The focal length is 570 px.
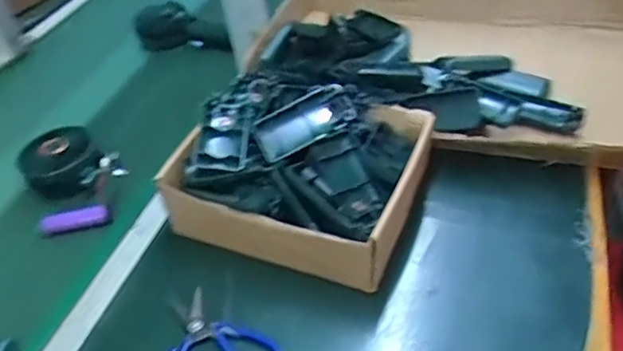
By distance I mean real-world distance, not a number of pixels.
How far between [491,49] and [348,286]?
539 millimetres

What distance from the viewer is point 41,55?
2.886ft

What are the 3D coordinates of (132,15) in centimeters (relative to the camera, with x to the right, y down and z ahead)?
(-27.4, -24.4, 87.0)

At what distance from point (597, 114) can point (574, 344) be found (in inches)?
24.25

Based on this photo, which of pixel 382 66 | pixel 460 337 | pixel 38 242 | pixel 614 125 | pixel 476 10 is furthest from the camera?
pixel 614 125

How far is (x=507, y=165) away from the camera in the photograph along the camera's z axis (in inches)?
23.48

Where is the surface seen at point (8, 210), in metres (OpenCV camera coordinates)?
(-0.318, 0.036, 0.596)

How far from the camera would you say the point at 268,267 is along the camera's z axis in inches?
20.25

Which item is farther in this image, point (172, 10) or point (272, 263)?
point (172, 10)

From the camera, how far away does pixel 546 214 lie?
1.782 ft

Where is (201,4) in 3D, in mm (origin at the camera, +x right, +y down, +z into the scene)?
(-164, -255, 850)

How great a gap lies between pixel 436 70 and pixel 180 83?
319 mm

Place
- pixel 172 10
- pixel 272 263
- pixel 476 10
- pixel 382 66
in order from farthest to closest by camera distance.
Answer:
1. pixel 172 10
2. pixel 476 10
3. pixel 382 66
4. pixel 272 263

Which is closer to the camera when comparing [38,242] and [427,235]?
[427,235]

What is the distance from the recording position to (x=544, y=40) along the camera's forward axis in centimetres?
81.3

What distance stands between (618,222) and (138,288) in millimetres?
1313

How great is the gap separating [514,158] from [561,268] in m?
0.141

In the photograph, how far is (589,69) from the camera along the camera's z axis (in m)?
0.852

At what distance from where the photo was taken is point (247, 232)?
488mm

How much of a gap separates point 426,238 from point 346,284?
9.0cm

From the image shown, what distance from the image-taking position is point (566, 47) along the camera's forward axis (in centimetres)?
81.9

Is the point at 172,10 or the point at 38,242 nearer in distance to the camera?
the point at 38,242

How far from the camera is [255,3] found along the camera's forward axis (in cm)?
69.6
